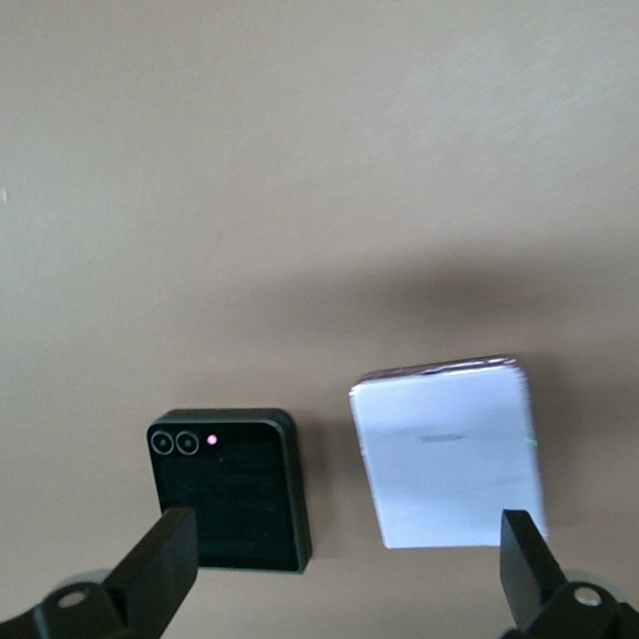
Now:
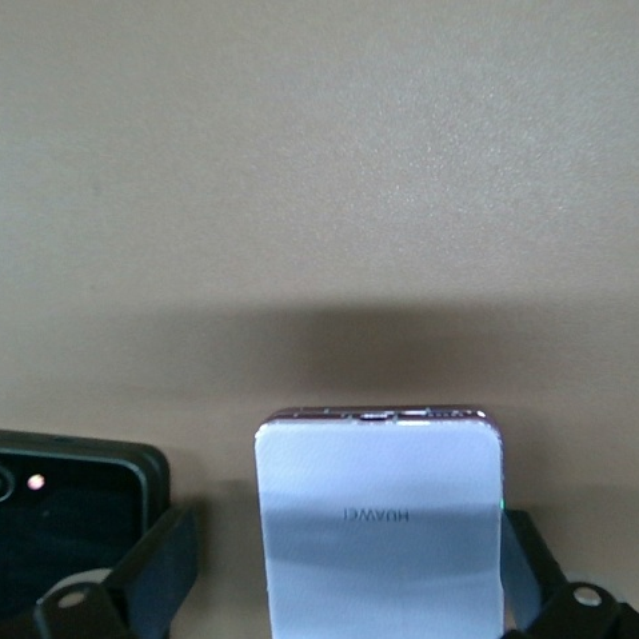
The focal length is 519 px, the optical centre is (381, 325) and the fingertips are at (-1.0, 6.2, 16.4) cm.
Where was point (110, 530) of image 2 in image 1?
[264, 466]
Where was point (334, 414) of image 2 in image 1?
[404, 372]
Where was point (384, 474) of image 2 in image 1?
[443, 409]
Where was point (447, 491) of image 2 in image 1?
[489, 417]
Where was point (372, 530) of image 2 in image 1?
[439, 449]
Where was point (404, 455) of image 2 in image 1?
[456, 395]
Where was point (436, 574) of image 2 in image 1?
[487, 475]
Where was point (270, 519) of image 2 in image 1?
[368, 448]
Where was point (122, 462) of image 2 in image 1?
[264, 421]
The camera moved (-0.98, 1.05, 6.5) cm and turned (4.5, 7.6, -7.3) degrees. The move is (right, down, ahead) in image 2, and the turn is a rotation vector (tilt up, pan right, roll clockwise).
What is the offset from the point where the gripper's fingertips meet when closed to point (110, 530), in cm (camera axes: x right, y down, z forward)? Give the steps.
Match in image 1: (264, 466)
Lens distortion: small
With the camera's turn undone = (264, 466) rotated by (-4.5, -7.6, 7.3) degrees = (164, 496)
Parallax in x = 164 - 110 = 54 px
Pixels from centre = 164 - 381 = -217 px
Depth = (focal length * move right - pixels from centre * move ahead) / parallax = (519 * (-0.98) - (-217) * 6.5) / 54 = (-508.62 - (-1410.5)) / 54 = 901.88 / 54 = 16.7 cm
Right of the camera = (x - centre x) * depth / focal length = (110 - 381) * 16.7 / 519 = -8.7 cm
Down from the camera = (y - centre y) * depth / focal length = (530 - 325) * 16.7 / 519 = 6.6 cm
Offset = (right, down, depth) - fingertips = (-8.7, 6.6, 16.7) - (-1.0, 6.2, 16.4) = (-7.7, 0.4, 0.3) cm
If I closed now, would that point be between the fingertips? no
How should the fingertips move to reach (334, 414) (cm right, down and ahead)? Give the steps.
Match in image 1: (404, 372)
Lens distortion: small
With the camera's turn undone = (404, 372) rotated by (-4.5, -7.6, 7.3) degrees = (326, 412)
Parallax in x = 326 - 334 = -8 px, too small to triangulate
Depth: about 15.9 cm
Right of the camera = (x - centre x) * depth / focal length = (334 - 381) * 15.9 / 519 = -1.4 cm
Down from the camera = (y - centre y) * depth / focal length = (414 - 325) * 15.9 / 519 = 2.7 cm
Offset = (right, down, depth) - fingertips = (-1.4, 2.7, 15.9) - (-1.0, 6.2, 16.4) = (-0.4, -3.5, -0.5) cm
If I closed now, would that point be between the fingertips? no
